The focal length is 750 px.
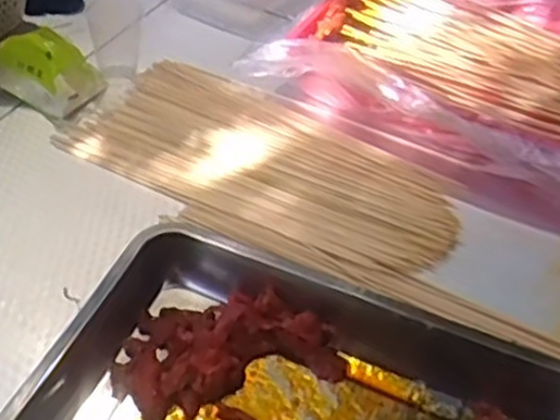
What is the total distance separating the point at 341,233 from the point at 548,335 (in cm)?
17.1

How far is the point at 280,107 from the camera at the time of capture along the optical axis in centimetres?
81.9

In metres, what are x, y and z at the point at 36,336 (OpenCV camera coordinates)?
(-0.191, 0.101, 0.575)

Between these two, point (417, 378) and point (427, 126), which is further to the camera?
point (427, 126)

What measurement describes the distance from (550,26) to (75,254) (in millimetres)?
571

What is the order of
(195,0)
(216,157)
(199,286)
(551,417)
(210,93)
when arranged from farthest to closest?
(195,0) → (210,93) → (216,157) → (199,286) → (551,417)

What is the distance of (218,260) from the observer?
617 mm

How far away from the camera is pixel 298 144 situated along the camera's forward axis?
2.509 feet

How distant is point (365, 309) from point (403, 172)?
0.680 feet

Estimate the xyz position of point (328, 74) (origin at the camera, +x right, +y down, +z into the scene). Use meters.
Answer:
(0.045, -0.134, 0.761)

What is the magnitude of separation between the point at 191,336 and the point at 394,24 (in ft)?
1.404

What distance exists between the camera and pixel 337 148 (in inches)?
30.30

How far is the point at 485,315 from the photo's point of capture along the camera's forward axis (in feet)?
2.112

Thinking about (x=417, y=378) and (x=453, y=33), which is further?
(x=453, y=33)

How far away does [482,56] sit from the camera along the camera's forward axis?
2.746 ft

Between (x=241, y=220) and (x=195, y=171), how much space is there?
0.252 ft

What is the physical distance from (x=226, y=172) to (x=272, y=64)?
118 mm

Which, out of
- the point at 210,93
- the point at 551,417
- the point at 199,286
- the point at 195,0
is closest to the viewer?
the point at 551,417

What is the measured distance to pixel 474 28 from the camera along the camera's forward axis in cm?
85.7

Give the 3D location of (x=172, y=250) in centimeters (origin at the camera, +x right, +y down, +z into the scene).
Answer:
(-8.9, 3.3, 61.9)

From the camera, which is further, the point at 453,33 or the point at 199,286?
the point at 453,33

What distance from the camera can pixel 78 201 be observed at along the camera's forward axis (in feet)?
2.293

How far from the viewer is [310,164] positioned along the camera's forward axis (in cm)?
73.8
